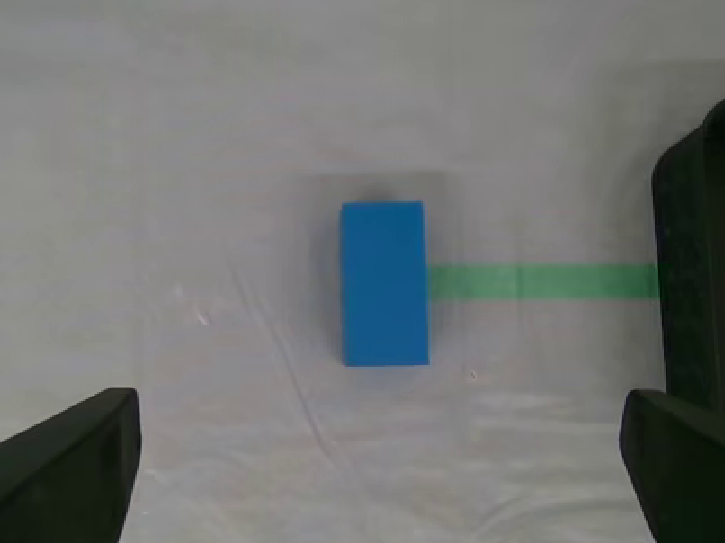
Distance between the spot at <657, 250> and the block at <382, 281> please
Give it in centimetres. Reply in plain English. The distance from the spot at <657, 250> to the block at <382, 281> is 15.6 centimetres.
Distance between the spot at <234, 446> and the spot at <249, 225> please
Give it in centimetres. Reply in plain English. The distance from the spot at <234, 446> to the spot at <249, 225> is 11.7 centimetres.
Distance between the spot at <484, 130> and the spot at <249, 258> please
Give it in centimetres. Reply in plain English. The distance from the spot at <484, 130> to the spot at <249, 258> is 14.5 centimetres.
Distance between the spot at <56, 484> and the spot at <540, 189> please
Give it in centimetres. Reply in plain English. The distance from the spot at <56, 484> to the spot at <540, 189> is 34.6 centimetres.
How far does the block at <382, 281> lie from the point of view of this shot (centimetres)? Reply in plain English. The distance between the lens and the block at <382, 281> is 34.1 centimetres.
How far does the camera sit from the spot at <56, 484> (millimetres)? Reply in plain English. Looking through the camera, the spot at <56, 484> is about 75 millimetres away.
